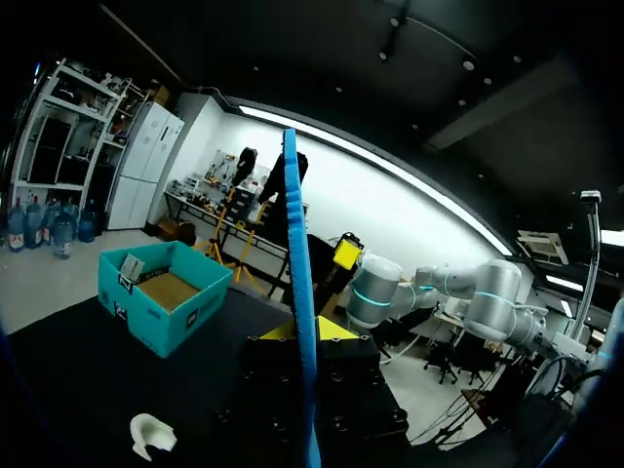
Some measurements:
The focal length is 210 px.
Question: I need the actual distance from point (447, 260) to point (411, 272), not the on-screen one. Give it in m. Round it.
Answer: Straight line: 0.81m.

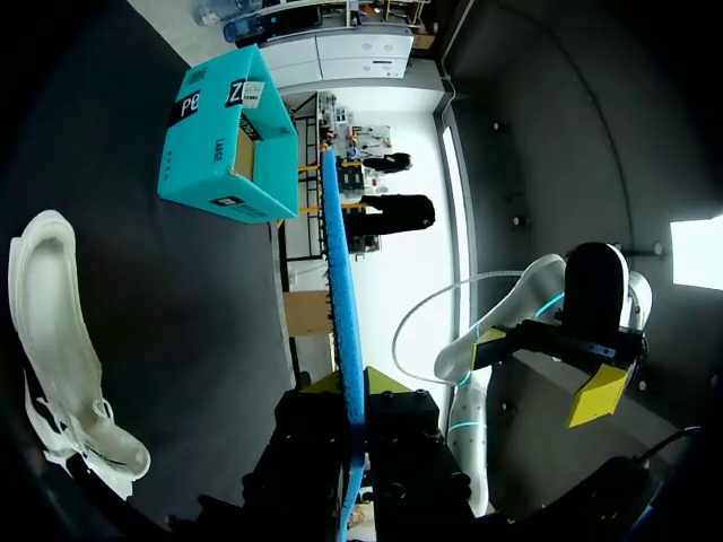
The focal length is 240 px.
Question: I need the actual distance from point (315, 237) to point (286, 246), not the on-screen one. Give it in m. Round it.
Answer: Straight line: 0.43m.

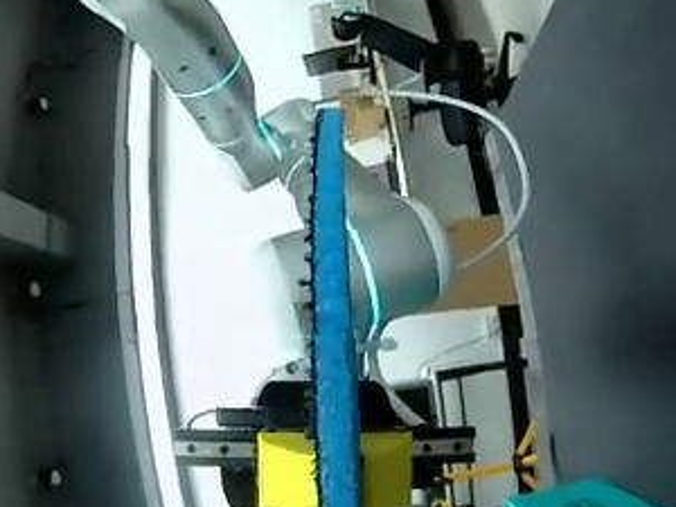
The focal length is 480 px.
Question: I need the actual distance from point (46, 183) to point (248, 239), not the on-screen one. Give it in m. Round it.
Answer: Straight line: 1.69m.

